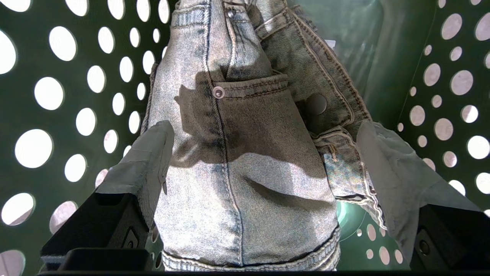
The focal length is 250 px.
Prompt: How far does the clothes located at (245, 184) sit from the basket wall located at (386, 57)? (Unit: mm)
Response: 168 mm.

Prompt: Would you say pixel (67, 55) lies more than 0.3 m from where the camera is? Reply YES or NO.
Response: NO.

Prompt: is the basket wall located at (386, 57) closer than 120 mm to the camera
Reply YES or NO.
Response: NO.

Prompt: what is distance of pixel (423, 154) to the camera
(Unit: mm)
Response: 208 mm.

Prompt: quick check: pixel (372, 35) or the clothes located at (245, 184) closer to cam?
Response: The clothes located at (245, 184).

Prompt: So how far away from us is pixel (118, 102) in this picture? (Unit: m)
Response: 0.153 m.

